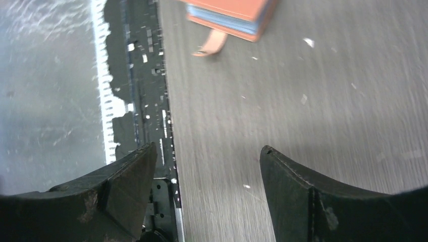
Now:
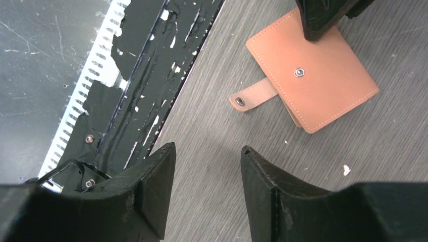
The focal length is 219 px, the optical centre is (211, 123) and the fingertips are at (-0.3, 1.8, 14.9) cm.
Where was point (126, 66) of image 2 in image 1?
[126, 94]
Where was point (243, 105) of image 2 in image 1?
[206, 53]
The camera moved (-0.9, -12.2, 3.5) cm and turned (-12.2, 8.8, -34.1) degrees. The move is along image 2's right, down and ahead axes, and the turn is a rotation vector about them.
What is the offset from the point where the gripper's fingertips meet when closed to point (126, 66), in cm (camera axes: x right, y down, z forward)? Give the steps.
Same point in image 1: (126, 94)
Lens distortion: small
Corrected for the turn = (126, 94) rotated by (12.2, -8.8, 34.1) degrees = (129, -18)
Parallax in y = -18 - 66 = -84 px
Pixels from centre = -18 - 123 = -141 px
Depth = (focal length · move down - pixels from centre · move ahead) / parallax = (219 · (-12.2) - (-141) · 3.5) / (-84) = (-2671.8 - (-493.5)) / (-84) = -2178.3 / (-84) = 25.9 cm
Right of the camera = (x - centre x) · depth / focal length = (126 - 211) · 25.9 / 219 = -10.1 cm
Down from the camera = (y - centre y) · depth / focal length = (66 - 123) · 25.9 / 219 = -6.7 cm
Offset = (right, down, depth) - fingertips = (-10.1, -6.7, 25.9) - (-0.3, 1.8, 14.9) = (-9.8, -8.5, 11.0) cm
Between the fingers? no
